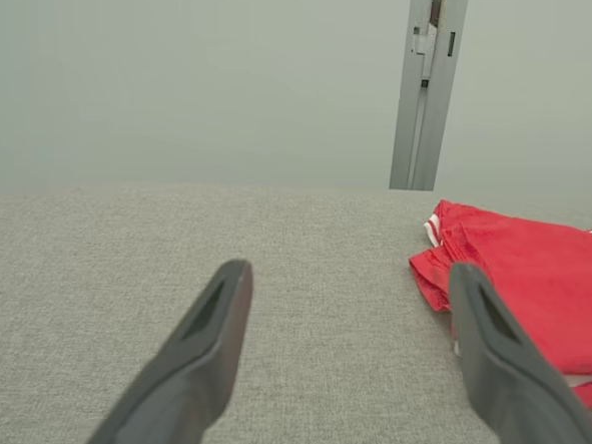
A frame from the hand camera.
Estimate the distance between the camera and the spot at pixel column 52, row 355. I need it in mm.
282 millimetres from the camera.

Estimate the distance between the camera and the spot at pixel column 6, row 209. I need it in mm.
460 millimetres from the camera.

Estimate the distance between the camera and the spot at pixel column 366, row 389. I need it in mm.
257 millimetres from the camera.

